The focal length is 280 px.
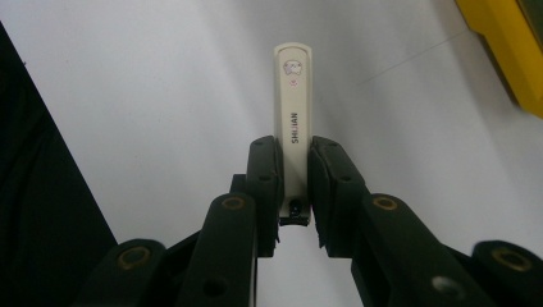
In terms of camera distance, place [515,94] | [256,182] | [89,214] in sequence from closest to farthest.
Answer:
1. [256,182]
2. [515,94]
3. [89,214]

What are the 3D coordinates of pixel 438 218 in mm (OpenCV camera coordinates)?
(125, 48, 206)

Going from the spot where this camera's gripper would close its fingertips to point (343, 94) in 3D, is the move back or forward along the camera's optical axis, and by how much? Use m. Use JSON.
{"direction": "forward", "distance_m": 0.091}

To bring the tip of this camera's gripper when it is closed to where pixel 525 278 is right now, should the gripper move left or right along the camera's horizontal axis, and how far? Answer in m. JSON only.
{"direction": "right", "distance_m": 0.040}

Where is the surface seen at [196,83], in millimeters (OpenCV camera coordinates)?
(-54, -51, 202)

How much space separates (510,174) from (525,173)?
0.44 inches

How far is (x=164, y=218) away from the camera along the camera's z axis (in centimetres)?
20.4

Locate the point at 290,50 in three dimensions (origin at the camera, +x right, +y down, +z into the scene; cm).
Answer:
(0.6, -3.3, 9.0)

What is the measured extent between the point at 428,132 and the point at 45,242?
33.9cm

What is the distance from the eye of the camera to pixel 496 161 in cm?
20.5

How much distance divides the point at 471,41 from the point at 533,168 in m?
0.10

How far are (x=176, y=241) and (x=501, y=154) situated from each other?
9.81 inches

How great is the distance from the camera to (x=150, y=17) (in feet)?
0.66

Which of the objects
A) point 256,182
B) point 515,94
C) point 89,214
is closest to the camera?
point 256,182

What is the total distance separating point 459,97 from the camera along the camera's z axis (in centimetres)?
20.4

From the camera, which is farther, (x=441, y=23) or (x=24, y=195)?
(x=24, y=195)

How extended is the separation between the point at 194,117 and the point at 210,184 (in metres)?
0.05

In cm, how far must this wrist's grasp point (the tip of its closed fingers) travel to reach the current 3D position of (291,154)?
1.7

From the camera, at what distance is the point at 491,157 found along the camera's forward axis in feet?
0.67

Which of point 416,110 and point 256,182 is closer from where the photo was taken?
point 256,182

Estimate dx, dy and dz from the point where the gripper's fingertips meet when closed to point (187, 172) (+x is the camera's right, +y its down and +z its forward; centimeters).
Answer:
(-7.0, 0.7, 9.1)

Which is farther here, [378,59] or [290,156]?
[378,59]

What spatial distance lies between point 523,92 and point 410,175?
0.09 meters

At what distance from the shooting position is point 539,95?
178 mm

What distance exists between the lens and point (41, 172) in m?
0.26

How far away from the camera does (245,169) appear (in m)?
0.20

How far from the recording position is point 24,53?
19.8cm
